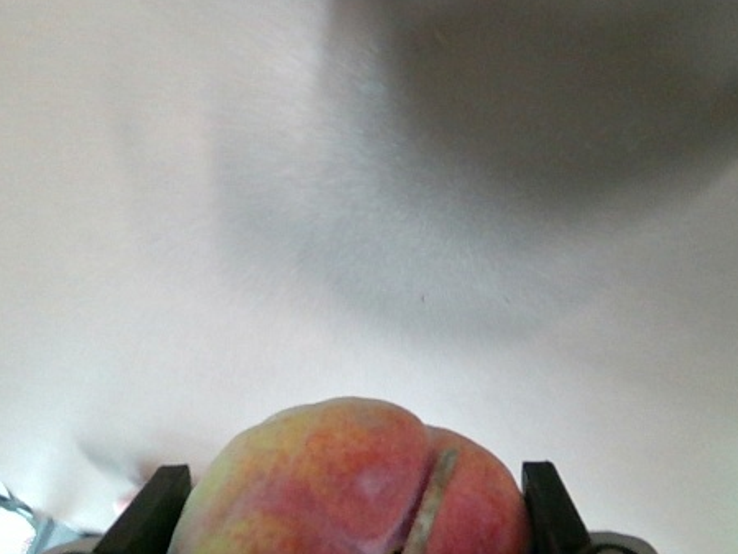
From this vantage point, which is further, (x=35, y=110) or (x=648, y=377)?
(x=648, y=377)

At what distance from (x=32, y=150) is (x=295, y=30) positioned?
116 millimetres

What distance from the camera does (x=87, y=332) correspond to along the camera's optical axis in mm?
343

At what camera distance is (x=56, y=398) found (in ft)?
1.589

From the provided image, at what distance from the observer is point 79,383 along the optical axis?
432 millimetres

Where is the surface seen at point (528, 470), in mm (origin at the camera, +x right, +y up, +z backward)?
(36, -44, -145)

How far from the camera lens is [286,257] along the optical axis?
226 millimetres

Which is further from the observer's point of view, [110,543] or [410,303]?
[410,303]

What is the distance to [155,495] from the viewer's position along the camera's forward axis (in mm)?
139

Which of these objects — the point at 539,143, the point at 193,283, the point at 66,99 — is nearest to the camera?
the point at 539,143

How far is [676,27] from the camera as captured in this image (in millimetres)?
116

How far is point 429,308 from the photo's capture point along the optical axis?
0.231m

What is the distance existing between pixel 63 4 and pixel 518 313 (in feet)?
0.531

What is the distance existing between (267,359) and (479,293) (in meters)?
0.136

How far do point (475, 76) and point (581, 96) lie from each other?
23 mm

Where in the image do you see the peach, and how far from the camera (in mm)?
[354,525], 120 mm

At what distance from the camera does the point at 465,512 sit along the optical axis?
12.3cm

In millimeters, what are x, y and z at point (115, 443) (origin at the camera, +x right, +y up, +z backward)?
(-221, -145, -573)
